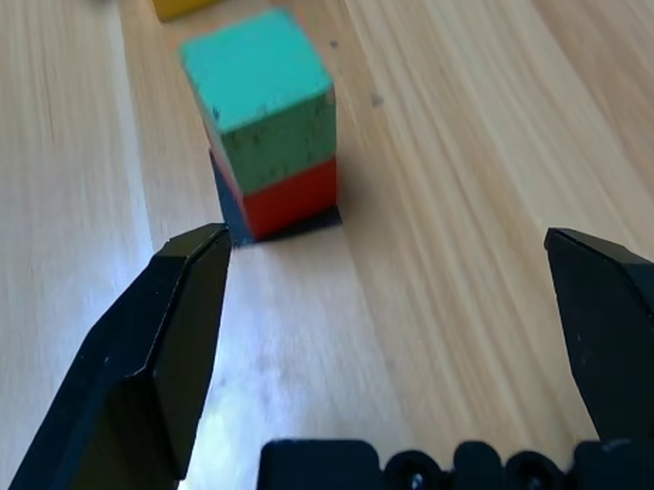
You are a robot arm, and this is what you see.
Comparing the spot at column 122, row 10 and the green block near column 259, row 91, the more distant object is the spot at column 122, row 10.
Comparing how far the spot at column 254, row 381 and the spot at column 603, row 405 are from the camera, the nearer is the spot at column 603, row 405.
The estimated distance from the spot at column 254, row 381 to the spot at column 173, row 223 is 79 millimetres.
